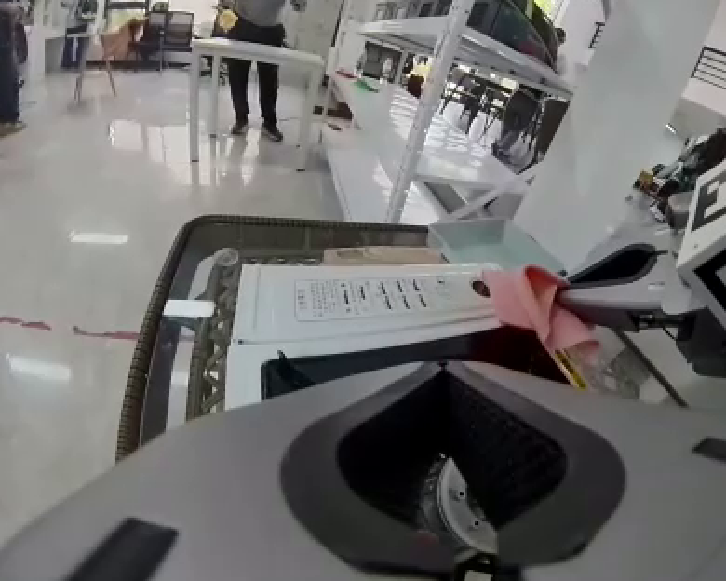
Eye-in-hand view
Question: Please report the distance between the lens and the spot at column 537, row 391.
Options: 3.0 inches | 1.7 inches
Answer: 3.0 inches

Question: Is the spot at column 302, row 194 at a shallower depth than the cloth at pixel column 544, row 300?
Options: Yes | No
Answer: No

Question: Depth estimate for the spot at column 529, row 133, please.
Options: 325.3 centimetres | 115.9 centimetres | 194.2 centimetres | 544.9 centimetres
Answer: 325.3 centimetres

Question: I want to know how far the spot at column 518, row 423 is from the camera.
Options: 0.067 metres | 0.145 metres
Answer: 0.067 metres

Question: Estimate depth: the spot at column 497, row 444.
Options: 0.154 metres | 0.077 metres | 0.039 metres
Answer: 0.077 metres

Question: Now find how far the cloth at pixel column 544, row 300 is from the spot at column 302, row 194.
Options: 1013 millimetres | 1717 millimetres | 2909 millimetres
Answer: 1717 millimetres

